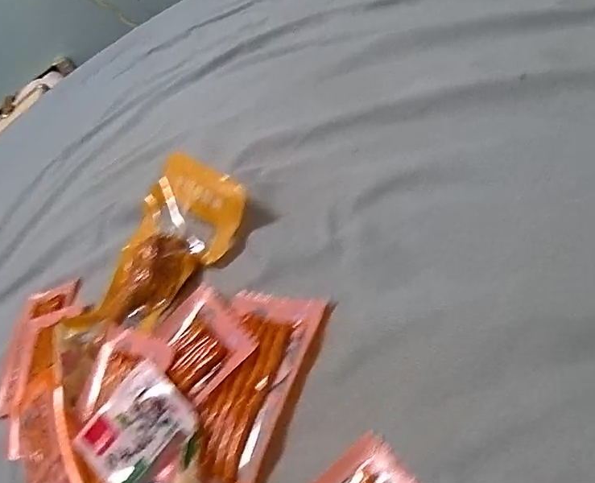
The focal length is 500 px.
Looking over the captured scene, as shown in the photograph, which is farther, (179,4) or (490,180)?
(179,4)

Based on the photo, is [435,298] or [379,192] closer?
[435,298]

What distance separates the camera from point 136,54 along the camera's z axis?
2.382 feet

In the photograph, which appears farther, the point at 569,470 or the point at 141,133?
the point at 141,133

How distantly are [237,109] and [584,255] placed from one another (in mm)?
307

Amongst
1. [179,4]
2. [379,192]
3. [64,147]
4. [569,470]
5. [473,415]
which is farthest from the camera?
[179,4]

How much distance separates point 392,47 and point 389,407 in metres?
0.304

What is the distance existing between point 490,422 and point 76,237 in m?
0.369

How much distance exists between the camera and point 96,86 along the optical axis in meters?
0.716

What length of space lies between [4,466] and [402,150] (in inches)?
13.17

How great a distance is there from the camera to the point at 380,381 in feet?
0.664

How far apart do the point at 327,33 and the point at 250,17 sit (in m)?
0.184

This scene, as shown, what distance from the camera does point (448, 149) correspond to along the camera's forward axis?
27.9 cm

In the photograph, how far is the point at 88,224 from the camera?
415 millimetres

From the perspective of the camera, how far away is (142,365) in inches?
10.18

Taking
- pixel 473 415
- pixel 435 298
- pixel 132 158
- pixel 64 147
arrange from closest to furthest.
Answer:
pixel 473 415 < pixel 435 298 < pixel 132 158 < pixel 64 147

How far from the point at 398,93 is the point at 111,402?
0.878 feet

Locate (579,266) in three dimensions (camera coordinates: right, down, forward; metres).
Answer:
(0.124, 0.005, 0.198)

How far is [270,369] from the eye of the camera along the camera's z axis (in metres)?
0.227

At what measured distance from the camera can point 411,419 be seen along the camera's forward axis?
7.31 inches

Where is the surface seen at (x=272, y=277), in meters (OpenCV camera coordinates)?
(-0.013, 0.019, 0.269)

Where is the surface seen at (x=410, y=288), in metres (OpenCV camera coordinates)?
(0.052, 0.021, 0.227)

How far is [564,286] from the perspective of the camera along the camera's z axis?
194 millimetres
